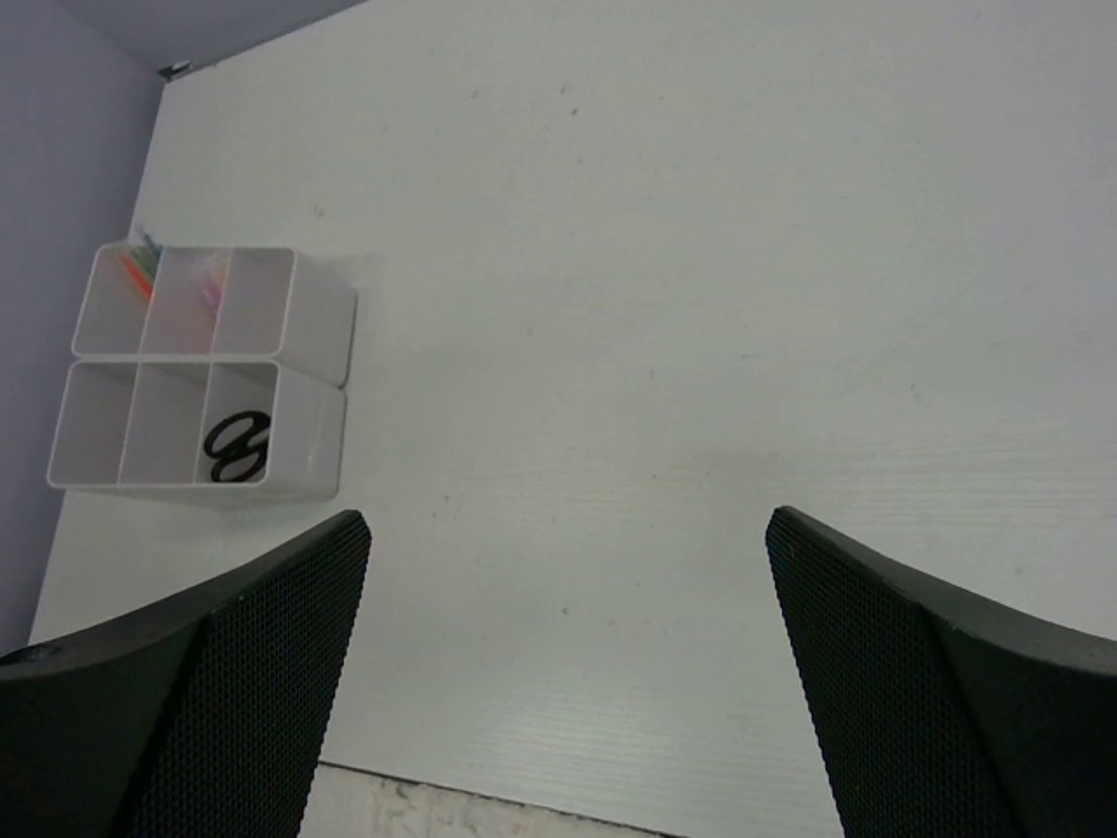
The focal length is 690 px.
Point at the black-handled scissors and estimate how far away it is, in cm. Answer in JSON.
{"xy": [238, 449], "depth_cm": 51.1}
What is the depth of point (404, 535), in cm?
50.5
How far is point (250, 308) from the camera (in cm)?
54.2
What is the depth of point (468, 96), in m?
0.60
